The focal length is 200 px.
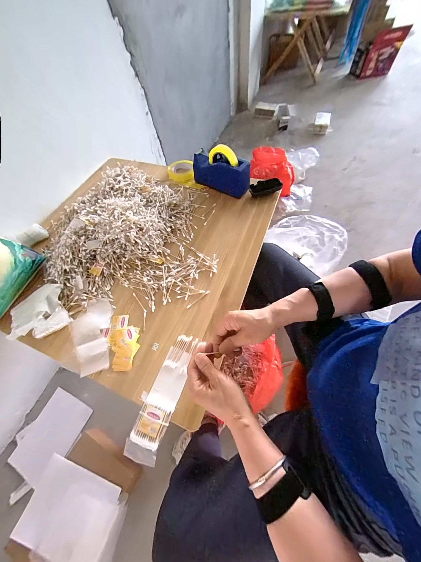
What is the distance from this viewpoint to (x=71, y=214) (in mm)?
723

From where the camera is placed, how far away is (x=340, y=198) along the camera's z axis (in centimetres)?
142.8

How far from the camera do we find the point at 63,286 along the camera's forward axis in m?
0.58

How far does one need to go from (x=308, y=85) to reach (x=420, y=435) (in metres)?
2.83

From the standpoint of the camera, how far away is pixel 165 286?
1.840ft

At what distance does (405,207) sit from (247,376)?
5.426 ft

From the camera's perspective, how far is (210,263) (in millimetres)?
597

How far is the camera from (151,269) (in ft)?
1.97

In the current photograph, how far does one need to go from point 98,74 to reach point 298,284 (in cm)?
134.9

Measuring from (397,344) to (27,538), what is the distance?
148.1 cm

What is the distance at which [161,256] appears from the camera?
62.3 cm

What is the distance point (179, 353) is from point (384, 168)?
2.31 meters

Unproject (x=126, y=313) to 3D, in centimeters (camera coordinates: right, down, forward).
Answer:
(-23.3, 9.0, 54.7)

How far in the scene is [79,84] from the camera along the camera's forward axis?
1031mm

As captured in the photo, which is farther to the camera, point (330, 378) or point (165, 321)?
point (165, 321)

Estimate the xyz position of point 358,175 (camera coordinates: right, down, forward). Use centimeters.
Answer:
(116.0, -82.6, 154.6)

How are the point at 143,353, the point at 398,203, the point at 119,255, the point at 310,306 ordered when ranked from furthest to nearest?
the point at 398,203 > the point at 119,255 > the point at 143,353 > the point at 310,306

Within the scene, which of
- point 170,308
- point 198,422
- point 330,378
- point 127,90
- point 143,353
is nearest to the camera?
point 330,378

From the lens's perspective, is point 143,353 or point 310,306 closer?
point 310,306

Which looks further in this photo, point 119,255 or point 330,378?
point 119,255

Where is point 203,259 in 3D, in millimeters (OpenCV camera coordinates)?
(-22, -65, 604)

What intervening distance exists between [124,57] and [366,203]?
161.8 centimetres

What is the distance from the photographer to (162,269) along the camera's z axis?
0.60 m
